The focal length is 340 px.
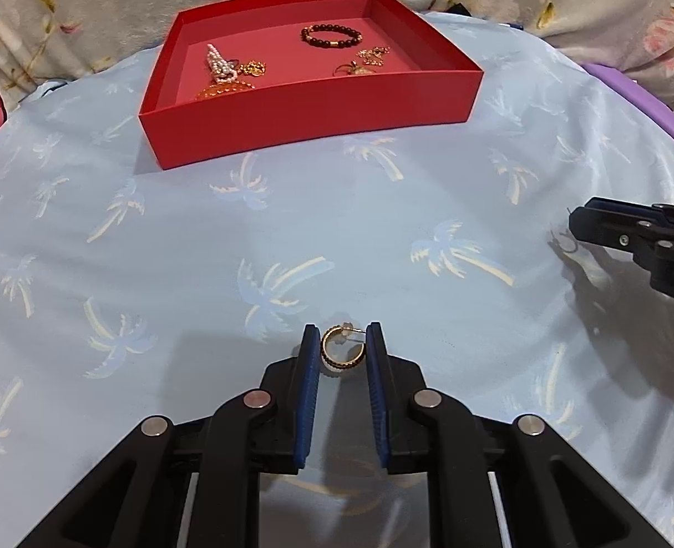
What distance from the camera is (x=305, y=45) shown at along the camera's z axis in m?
0.301

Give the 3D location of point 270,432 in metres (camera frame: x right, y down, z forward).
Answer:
(-0.015, 0.037, 0.072)

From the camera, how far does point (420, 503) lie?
9.9cm

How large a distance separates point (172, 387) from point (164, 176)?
145mm

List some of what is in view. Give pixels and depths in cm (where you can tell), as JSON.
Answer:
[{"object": "red tray", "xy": [308, 129], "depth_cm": 21.4}, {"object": "gold hoop earring", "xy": [341, 366]}, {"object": "pale blue palm-print cloth", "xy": [175, 274], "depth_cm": 15.7}, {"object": "dark beaded bracelet", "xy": [330, 36]}]

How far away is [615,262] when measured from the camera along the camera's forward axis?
6.35 inches

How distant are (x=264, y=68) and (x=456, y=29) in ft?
0.859

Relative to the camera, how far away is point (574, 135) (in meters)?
0.248

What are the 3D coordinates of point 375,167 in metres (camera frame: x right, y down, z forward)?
(0.024, -0.067, 0.206)

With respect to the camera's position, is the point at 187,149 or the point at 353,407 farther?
the point at 187,149

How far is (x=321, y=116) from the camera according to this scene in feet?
0.679

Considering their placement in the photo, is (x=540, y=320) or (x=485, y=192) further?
(x=485, y=192)

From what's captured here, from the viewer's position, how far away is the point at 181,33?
28.1 cm

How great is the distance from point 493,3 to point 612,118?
0.282m

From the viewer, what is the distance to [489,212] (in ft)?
0.604

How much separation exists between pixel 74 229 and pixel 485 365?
0.809 ft

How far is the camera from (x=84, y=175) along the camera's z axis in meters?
0.207
